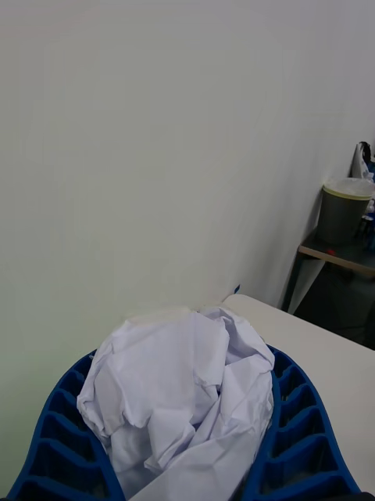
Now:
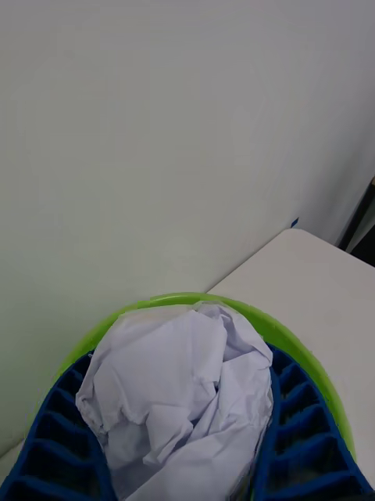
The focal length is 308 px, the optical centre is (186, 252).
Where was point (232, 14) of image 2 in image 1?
[174, 162]
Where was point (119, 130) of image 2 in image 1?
[106, 235]
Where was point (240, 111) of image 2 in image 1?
[184, 215]
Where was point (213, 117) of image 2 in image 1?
[166, 221]
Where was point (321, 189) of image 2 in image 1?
[255, 261]
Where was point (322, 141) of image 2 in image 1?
[248, 226]
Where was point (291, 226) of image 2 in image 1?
[235, 292]
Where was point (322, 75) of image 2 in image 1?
[239, 185]
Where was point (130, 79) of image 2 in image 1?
[114, 206]
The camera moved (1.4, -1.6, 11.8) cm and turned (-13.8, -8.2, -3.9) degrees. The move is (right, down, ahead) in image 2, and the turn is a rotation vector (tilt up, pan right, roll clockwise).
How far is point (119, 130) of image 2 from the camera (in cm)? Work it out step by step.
In image 1: (106, 235)
Lens distortion: small
Corrected for the turn = (106, 235) rotated by (13.8, 8.2, 3.9) degrees = (153, 155)
Shift in x = 153 - 119 = 34 px
Pixels from centre = 153 - 186 = -33 px
Depth = (focal length * move right - pixels from centre * move ahead) / shift = (308 * 1.4 - (-33) * 11.8) / 34 = (431.2 - (-389.4)) / 34 = 820.6 / 34 = 24.1 cm
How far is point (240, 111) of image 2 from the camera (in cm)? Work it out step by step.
In image 1: (184, 215)
Lens distortion: small
Corrected for the turn = (184, 215) rotated by (13.8, 8.2, 3.9) degrees = (235, 137)
Shift in y = 137 - 111 = 26 px
Pixels from centre = 137 - 252 = -115 px
Depth = (focal length * move down - pixels from centre * move ahead) / shift = (308 * (-1.6) - (-115) * 11.8) / 26 = (-492.8 - (-1357)) / 26 = 864.2 / 26 = 33.2 cm
